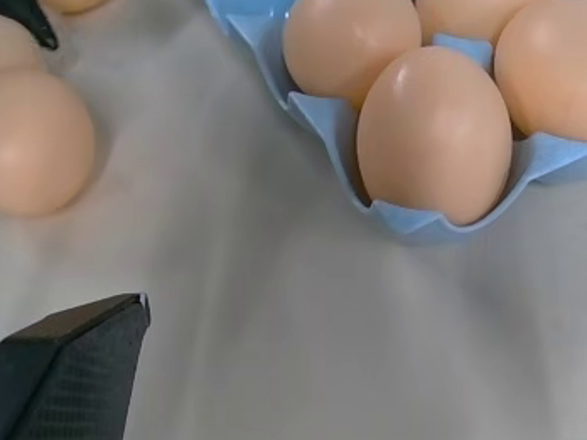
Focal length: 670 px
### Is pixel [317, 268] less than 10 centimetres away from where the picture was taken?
Nope

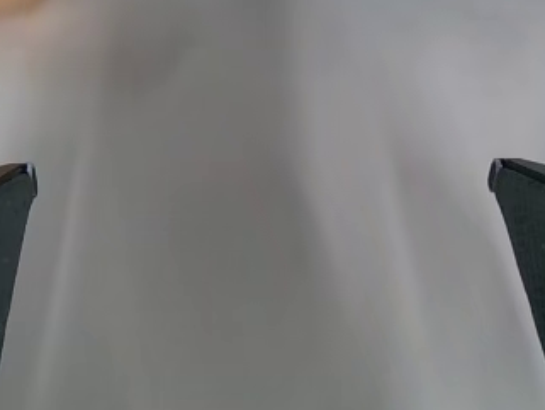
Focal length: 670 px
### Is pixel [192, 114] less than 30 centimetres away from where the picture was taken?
Yep

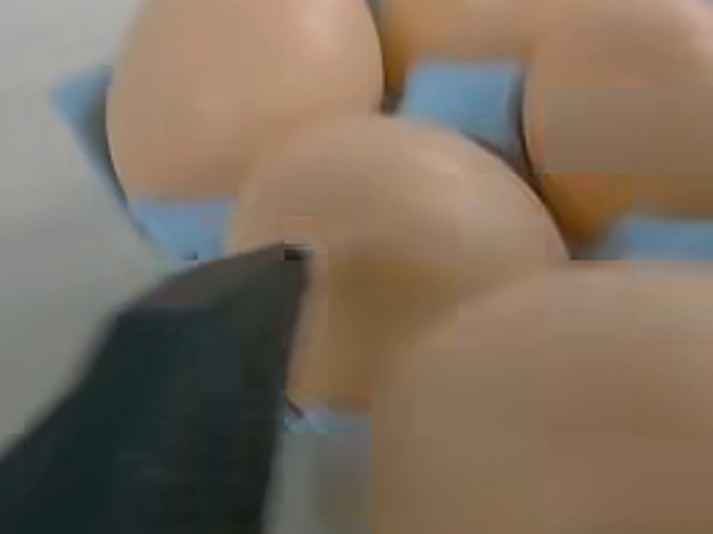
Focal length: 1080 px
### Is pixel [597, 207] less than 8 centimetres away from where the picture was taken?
Nope

